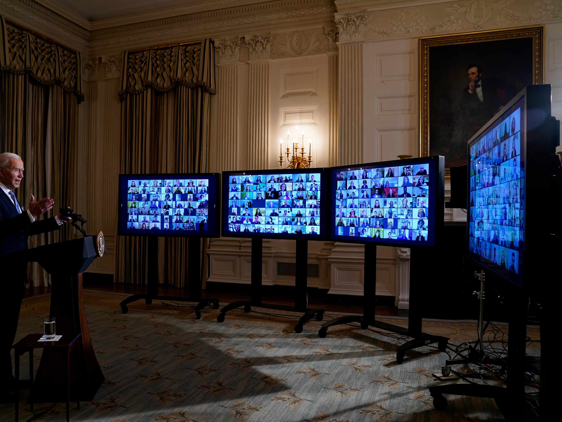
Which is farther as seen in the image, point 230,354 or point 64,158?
point 64,158

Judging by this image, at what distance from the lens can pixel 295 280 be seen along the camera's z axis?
17.3ft

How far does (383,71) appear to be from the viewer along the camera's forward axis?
5577 millimetres

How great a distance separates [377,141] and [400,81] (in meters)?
0.83

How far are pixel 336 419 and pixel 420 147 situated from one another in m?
3.90

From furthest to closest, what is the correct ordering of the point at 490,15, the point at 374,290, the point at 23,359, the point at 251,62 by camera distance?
1. the point at 251,62
2. the point at 490,15
3. the point at 374,290
4. the point at 23,359

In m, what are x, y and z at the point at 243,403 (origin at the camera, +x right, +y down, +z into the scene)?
(-0.23, 1.15, 2.49)

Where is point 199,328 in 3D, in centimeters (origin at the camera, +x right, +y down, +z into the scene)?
(-82, 117, 414)

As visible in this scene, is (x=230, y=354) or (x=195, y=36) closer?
(x=230, y=354)

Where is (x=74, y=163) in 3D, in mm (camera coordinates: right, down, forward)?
(-3464, -800, 6874)

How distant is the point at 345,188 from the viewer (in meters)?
4.11

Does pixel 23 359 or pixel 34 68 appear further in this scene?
pixel 34 68

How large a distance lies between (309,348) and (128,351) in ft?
4.97

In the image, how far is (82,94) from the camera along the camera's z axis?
6.97 m

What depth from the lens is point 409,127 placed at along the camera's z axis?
5.46m

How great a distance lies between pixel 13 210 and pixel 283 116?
13.7 ft

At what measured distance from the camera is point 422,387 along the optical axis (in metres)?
2.78

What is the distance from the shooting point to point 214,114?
6517 mm

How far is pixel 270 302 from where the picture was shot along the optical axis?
216 inches

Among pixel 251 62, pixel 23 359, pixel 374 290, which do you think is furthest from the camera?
pixel 251 62

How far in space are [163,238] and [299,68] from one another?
11.1 ft

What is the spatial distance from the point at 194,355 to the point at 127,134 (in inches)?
183

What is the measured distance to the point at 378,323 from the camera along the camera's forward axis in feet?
13.0
